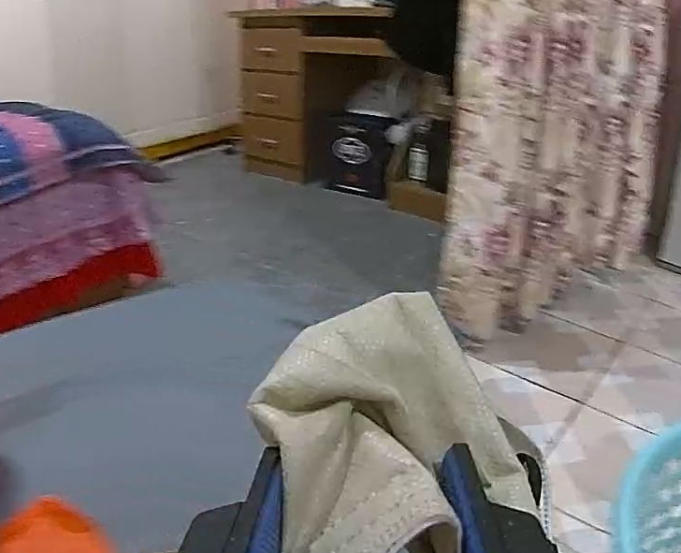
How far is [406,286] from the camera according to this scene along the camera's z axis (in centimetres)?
157.9

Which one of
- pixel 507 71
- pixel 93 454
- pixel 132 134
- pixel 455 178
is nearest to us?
pixel 93 454

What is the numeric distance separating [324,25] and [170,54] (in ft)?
3.193

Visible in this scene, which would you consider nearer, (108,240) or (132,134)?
(108,240)

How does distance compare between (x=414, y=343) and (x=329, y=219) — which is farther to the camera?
(x=329, y=219)

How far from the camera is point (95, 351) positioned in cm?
39.9

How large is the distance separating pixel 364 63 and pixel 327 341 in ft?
7.764

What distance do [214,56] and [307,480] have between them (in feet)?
10.183

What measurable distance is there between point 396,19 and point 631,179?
2.867ft

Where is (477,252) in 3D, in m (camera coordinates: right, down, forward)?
(0.276, -0.051, 1.150)

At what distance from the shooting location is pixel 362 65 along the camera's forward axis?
2315mm

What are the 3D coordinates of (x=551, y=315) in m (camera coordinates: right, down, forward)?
(0.544, 0.096, 1.424)

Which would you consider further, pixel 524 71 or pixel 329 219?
pixel 329 219

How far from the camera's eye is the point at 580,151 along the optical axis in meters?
1.233

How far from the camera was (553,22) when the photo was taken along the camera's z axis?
3.280 feet

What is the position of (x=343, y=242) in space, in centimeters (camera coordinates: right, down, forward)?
(1.0, -10.9, 185.8)

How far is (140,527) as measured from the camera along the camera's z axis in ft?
0.878

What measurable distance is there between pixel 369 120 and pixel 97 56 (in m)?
1.337

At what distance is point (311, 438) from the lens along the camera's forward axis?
0.116 m

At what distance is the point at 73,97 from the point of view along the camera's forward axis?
2.380 m

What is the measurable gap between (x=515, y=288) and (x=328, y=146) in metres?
1.283

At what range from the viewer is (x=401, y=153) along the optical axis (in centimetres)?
211.4

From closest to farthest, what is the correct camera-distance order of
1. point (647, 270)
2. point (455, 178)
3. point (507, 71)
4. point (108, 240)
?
1. point (507, 71)
2. point (455, 178)
3. point (108, 240)
4. point (647, 270)
